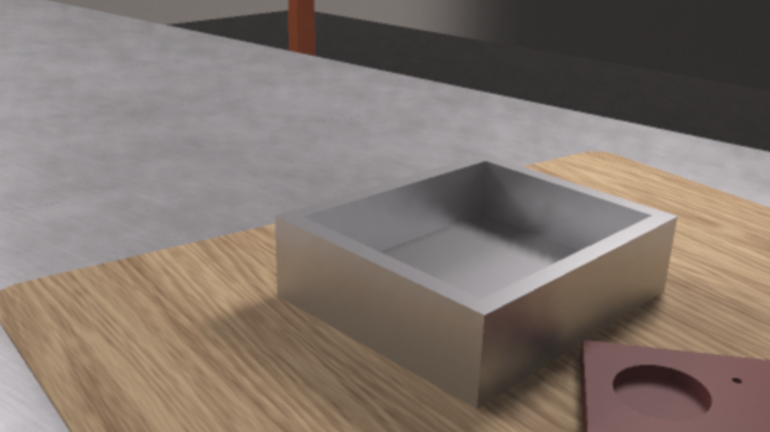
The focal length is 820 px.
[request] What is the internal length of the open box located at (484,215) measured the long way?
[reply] 13 centimetres
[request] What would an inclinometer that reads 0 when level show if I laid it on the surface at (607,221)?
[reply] 90°
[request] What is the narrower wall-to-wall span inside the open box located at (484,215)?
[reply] 11 centimetres
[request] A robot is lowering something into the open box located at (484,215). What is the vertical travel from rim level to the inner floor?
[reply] 3 centimetres
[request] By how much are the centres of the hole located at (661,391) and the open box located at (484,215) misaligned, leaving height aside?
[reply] 11 centimetres
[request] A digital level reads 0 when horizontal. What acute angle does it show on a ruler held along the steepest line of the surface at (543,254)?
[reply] 0°
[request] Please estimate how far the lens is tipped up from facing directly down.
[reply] 68°
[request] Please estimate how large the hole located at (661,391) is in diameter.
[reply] 4 centimetres
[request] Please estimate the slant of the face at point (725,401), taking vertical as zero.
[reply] 90°
